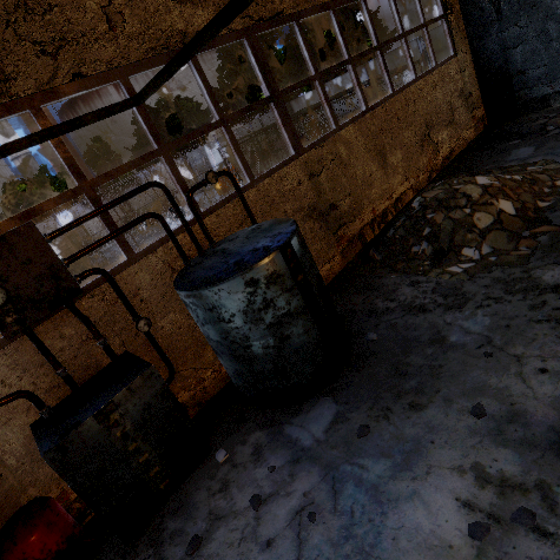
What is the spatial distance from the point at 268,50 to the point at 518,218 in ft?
81.1

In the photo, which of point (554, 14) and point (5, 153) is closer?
point (5, 153)

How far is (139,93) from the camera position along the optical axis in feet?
15.3

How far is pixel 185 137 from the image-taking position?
5.99 metres

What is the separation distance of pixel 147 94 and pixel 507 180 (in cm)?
690

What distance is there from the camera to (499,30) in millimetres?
11482

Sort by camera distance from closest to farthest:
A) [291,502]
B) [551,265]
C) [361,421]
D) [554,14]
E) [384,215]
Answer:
[291,502], [361,421], [551,265], [384,215], [554,14]

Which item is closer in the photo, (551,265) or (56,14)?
(56,14)

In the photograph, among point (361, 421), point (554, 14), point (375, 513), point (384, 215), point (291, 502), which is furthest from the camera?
point (554, 14)

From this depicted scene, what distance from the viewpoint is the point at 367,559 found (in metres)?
3.42

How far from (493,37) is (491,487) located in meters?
13.4

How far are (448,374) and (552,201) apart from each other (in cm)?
461

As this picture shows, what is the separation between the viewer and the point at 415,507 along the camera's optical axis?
3608 millimetres

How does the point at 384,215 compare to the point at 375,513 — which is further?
the point at 384,215

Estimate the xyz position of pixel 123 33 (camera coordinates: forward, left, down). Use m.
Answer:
(5.26, 2.27, -3.58)

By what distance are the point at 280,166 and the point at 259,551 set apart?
5985mm

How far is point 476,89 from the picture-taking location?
12.6 m

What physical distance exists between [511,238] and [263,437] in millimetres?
5246

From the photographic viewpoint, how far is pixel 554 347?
4.41 metres

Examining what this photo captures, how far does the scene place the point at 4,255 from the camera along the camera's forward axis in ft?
13.7

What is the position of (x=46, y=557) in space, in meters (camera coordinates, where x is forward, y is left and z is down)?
(4.15, 2.52, 2.97)

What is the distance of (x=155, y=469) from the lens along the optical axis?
479cm

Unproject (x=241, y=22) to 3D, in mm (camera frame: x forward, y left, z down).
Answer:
(6542, 698, -4612)
